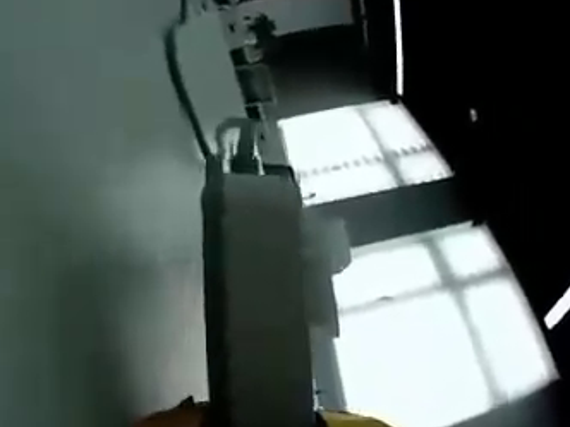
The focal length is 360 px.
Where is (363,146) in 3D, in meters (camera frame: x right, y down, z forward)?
(0.960, -0.825, 4.312)

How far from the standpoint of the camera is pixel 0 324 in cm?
5.8

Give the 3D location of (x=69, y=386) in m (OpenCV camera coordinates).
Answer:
(-0.057, 0.045, 0.075)

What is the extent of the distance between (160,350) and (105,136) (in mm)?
94

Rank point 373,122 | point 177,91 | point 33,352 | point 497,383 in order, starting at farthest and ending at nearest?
point 373,122 → point 497,383 → point 177,91 → point 33,352

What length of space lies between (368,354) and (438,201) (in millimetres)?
1773

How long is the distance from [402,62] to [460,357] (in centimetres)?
353.8

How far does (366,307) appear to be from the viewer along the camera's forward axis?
2.99 metres

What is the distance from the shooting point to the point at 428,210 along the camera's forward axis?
349.9cm

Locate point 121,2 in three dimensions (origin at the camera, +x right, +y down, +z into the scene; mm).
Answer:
(-93, -127, 171)

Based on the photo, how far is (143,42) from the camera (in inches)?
8.05

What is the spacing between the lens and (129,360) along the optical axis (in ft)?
0.37

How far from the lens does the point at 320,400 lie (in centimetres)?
250.1

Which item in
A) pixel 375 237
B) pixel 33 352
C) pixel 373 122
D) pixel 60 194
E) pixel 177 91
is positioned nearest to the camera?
pixel 33 352

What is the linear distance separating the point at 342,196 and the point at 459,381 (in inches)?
87.10

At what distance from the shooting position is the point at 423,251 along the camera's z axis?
3.25 meters

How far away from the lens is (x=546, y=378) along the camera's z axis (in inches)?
86.14

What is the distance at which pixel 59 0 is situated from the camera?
0.335 ft

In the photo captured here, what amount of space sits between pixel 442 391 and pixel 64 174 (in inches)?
116.88

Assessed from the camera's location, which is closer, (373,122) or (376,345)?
(376,345)

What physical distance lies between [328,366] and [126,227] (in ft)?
9.35

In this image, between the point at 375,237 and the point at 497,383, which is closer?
the point at 497,383

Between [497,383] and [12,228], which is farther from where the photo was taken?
[497,383]
